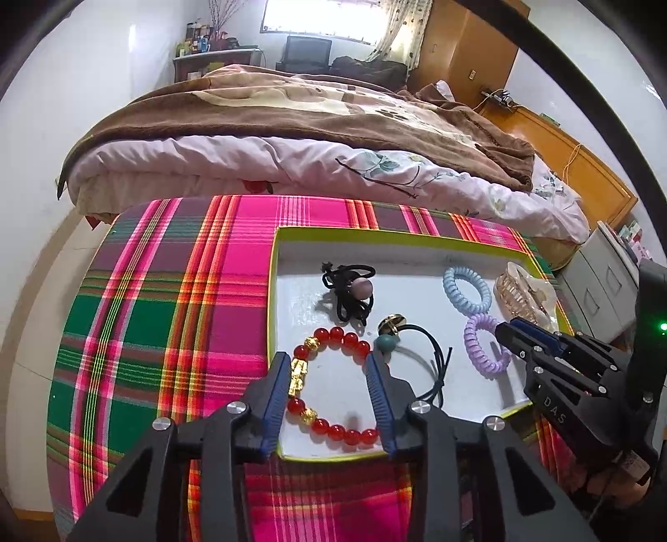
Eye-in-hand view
- Is it the point at [508, 132] or the bed at [292, 138] that's farther from the camera?
1) the point at [508, 132] 2) the bed at [292, 138]
- 1
- From the camera's point of view, is the point at [252, 295] or the point at [487, 305] farther away?
1) the point at [487, 305] 2) the point at [252, 295]
- 1
- Depth of the point at [495, 219] from the viewer?
1) 1.800 metres 2) 1.233 metres 3) 0.845 metres 4) 0.579 metres
- 4
- Between the bed at [292, 138] and the point at [508, 132], how far is it?
1) 1.770 metres 2) 2.812 metres
- 1
- quick check: the point at [542, 323] or the point at [216, 182] closer to cam?
1) the point at [216, 182] 2) the point at [542, 323]
- 2
- Please verify whether the lens is less than 0.1 metres from the point at [475, 362].
1) No 2) Yes
- 1
